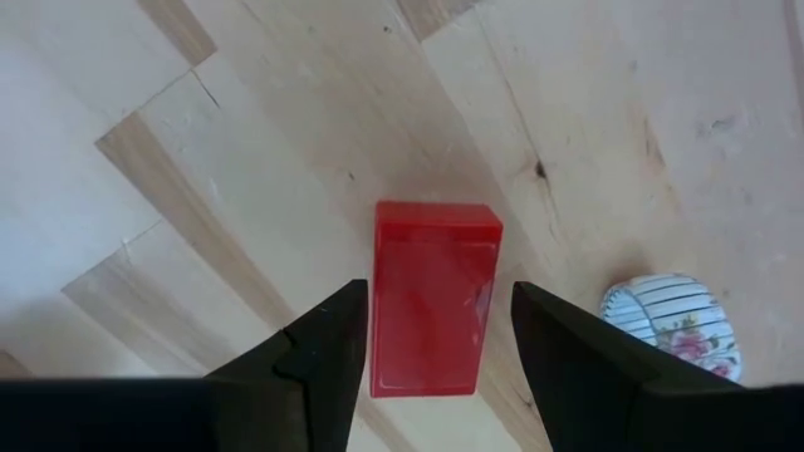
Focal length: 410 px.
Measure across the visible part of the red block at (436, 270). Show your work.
Real span ≈ 6.1 cm
Edge pixels: (431, 395), (439, 203)
Span in the image = √((439 - 431)² + (395 - 203)²) = 192 px
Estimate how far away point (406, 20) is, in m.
0.103
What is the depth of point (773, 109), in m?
0.119
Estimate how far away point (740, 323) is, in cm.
15.0
